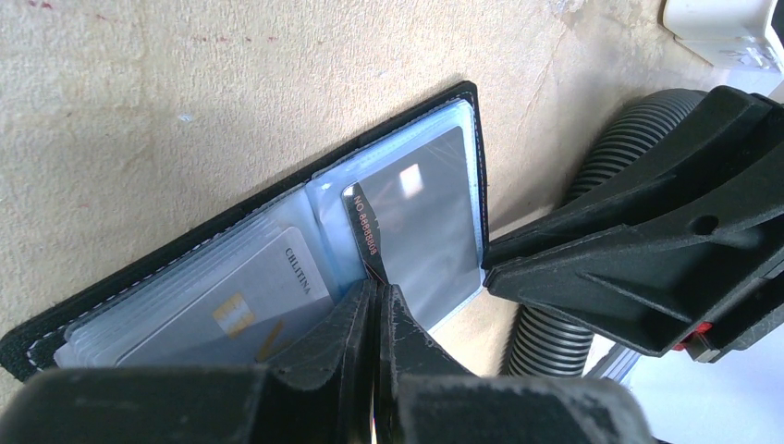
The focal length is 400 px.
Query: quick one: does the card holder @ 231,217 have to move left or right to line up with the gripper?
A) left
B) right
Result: B)
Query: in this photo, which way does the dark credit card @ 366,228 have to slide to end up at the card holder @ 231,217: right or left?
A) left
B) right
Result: A)
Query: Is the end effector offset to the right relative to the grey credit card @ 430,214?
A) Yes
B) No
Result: B)
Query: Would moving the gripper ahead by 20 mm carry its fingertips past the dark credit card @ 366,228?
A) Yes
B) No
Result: A)
